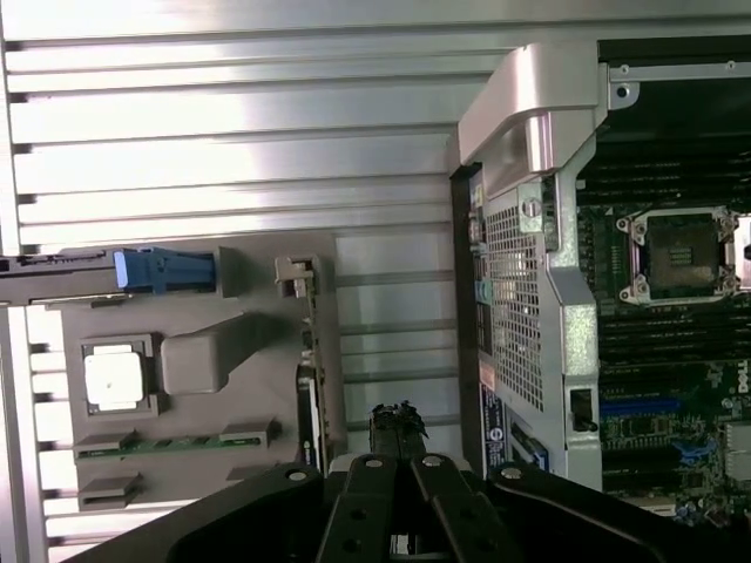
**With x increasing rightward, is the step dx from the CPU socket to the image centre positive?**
no

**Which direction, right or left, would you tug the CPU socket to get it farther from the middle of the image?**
right

